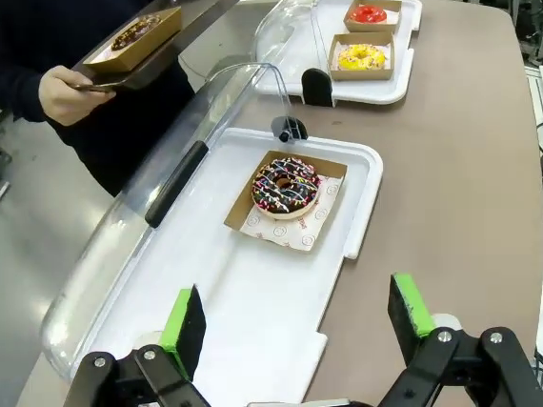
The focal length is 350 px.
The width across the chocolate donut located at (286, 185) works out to 9.3 centimetres.
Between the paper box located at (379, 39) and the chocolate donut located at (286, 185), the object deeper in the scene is the paper box.
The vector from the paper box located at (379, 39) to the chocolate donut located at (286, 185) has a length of 43.0 centimetres.
